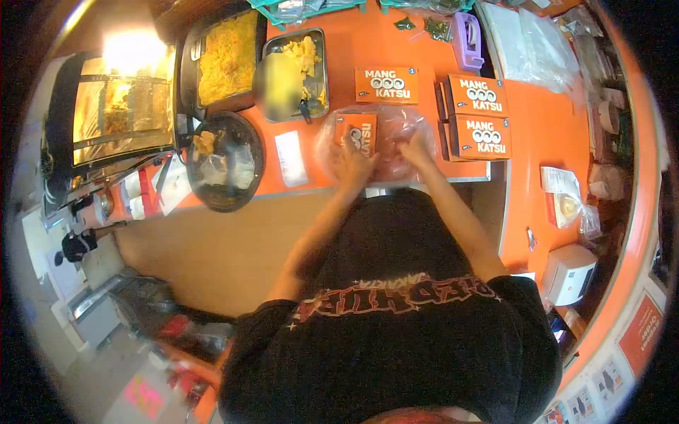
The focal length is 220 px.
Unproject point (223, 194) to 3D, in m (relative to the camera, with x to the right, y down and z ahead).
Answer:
(-0.415, -0.087, 0.667)

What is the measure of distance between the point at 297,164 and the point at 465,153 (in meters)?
0.488

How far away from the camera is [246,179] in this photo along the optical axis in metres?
0.630

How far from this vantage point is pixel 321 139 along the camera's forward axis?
56.5 cm

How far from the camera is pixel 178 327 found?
5.262 ft

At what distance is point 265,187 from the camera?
91.5cm

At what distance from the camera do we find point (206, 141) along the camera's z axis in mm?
617

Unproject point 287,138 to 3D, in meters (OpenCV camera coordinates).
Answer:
(-0.176, -0.256, 0.636)

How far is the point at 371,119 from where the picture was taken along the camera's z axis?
1.734 ft

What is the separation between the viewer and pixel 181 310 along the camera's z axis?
154.3cm

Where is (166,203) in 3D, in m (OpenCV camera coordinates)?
(-0.850, -0.079, 0.787)

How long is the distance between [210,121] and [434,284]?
0.807 m

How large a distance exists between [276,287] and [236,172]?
1.434ft

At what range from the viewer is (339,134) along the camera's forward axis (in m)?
0.548

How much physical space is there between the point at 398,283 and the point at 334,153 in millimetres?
392

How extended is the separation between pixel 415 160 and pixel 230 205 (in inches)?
23.99

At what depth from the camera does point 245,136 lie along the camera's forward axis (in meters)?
0.607
